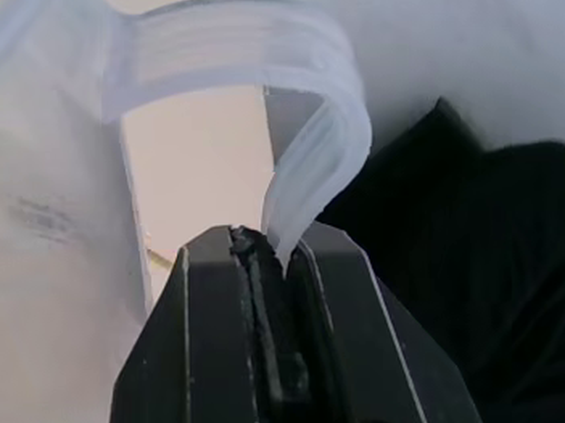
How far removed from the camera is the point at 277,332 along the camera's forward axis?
6.6 cm

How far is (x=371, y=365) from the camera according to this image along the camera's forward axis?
0.06m

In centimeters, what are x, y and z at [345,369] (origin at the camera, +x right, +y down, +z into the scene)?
(0.6, 1.5, 5.9)

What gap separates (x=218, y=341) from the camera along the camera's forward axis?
0.200 feet

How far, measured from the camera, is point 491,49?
87.2 cm

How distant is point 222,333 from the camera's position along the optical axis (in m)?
0.06

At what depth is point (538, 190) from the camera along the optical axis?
87.9 centimetres

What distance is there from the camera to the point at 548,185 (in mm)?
883

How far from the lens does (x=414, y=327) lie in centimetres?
6.7

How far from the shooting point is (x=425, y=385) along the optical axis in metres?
0.06

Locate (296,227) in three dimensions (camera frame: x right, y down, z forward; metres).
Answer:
(0.002, 0.002, 0.076)
